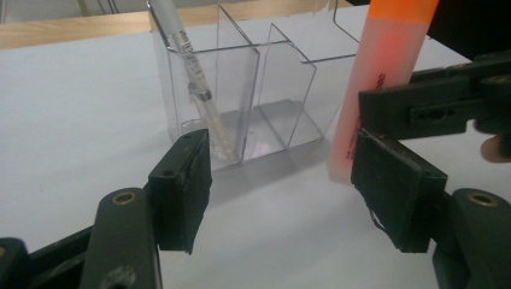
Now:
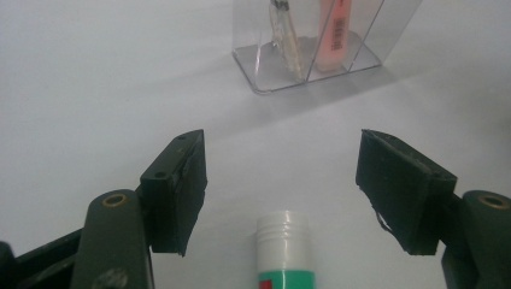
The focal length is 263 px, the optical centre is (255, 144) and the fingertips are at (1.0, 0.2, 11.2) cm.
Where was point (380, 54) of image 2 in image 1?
[321, 125]
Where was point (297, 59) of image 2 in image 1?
[225, 143]
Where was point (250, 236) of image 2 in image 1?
out of view
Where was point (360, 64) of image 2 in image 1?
[300, 137]
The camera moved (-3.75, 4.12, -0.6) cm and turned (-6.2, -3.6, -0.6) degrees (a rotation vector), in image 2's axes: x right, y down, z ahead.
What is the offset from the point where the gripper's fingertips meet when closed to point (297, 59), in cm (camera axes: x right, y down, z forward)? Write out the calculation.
Same point in image 1: (225, 143)
Lens distortion: small
Corrected for the turn = (225, 143) rotated by (6.2, 3.6, 0.6) degrees = (242, 114)
Shift in x = 242 - 297 = -55 px
Pixels from centre = 242 - 255 = -13 px
Depth = (focal length * move right - pixels from centre * move ahead) / shift = (263 * (-3.75) - (-13) * (-0.6)) / (-55) = (-986.25 - 7.8) / (-55) = -994.05 / (-55) = 18.1 cm
Right of the camera = (x - centre x) * depth / focal length = (297 - 255) * 18.1 / 263 = 2.9 cm
Down from the camera = (y - centre y) * depth / focal length = (59 - 144) * 18.1 / 263 = -5.8 cm
Offset = (right, down, depth) - fingertips = (2.9, -5.8, 18.1) - (1.0, 0.2, 11.2) = (1.9, -6.0, 6.9) cm
Between the fingers? no
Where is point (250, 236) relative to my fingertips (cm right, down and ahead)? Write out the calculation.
Same point in image 1: out of view, so can't triangulate
Estimated depth ~ 13.9 cm
Right of the camera = (x - centre x) * depth / focal length = (250 - 255) * 13.9 / 263 = -0.3 cm
Down from the camera = (y - centre y) * depth / focal length = (236 - 144) * 13.9 / 263 = 4.9 cm
Offset = (right, down, depth) - fingertips = (-0.3, 4.9, 13.9) - (1.0, 0.2, 11.2) = (-1.3, 4.7, 2.7) cm
Between the fingers? no
